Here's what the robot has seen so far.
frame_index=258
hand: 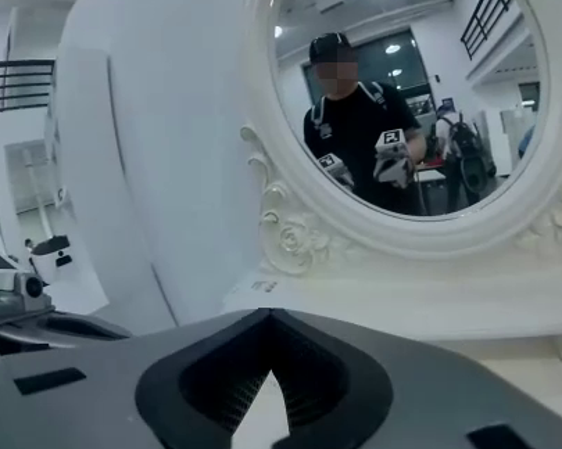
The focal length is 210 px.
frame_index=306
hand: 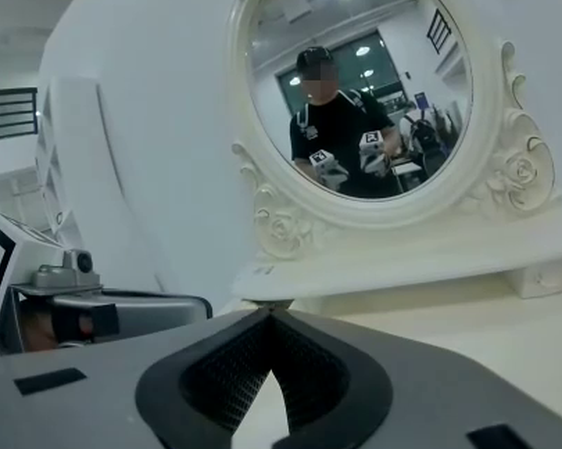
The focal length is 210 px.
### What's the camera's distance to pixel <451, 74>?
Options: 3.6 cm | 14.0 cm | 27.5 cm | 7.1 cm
27.5 cm

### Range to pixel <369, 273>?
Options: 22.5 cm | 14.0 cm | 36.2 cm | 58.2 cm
36.2 cm

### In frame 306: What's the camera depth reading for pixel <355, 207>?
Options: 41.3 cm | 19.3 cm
41.3 cm

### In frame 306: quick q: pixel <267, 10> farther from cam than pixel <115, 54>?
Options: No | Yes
No

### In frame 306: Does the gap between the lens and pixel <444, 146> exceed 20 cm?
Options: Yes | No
Yes

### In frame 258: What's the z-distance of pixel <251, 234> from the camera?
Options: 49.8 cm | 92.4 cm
49.8 cm

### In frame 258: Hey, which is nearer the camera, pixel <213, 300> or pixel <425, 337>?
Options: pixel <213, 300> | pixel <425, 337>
pixel <425, 337>

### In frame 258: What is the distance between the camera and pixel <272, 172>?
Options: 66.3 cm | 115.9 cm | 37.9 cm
37.9 cm

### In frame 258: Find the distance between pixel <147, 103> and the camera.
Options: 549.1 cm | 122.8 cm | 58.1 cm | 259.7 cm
58.1 cm

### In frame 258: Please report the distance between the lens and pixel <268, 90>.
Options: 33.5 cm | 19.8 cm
33.5 cm

